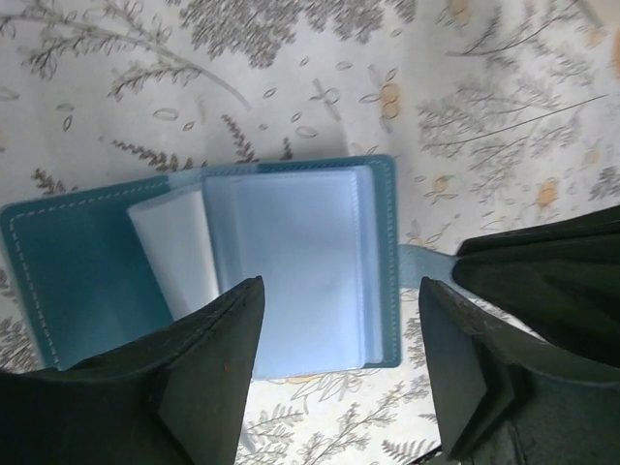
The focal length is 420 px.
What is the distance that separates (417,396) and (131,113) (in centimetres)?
22.1

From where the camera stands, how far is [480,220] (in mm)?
244

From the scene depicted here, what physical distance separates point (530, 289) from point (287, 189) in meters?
0.10

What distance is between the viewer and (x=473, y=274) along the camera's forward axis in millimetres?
156

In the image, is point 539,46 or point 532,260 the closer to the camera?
point 532,260

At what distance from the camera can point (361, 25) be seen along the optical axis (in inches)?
7.56

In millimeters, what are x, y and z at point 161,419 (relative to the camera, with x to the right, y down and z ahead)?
(-24, 30, 69)

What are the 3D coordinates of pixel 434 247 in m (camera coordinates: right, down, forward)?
(0.072, 0.009, 0.236)

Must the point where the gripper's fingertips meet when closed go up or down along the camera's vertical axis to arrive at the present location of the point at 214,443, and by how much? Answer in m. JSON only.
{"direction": "down", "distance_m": 0.027}

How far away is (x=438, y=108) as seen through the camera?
0.22 m

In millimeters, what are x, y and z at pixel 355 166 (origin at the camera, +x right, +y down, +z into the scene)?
(19, -28, 174)

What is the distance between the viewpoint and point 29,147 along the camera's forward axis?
158 millimetres

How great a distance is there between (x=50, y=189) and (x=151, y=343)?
0.344 ft

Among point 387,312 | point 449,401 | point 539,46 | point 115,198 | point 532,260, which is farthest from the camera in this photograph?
point 539,46

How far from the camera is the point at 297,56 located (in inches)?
7.27

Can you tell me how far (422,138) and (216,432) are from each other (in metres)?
0.17

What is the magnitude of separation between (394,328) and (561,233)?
87 millimetres

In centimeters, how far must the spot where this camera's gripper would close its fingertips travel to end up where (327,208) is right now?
4.0

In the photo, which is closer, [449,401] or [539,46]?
[449,401]

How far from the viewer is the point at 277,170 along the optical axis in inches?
6.87

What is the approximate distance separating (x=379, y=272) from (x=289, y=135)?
7.4cm

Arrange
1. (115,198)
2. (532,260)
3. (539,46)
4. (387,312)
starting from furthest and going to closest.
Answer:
(539,46) > (387,312) > (115,198) > (532,260)

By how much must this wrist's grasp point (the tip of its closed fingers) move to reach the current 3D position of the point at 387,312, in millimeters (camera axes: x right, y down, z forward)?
(24, 17, 43)

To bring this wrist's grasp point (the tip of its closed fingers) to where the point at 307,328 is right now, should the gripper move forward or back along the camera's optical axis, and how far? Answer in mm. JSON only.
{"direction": "forward", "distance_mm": 42}

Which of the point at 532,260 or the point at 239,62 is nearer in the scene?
the point at 532,260

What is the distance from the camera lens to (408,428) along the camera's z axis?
0.850ft

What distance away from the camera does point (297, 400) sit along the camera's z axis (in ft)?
0.73
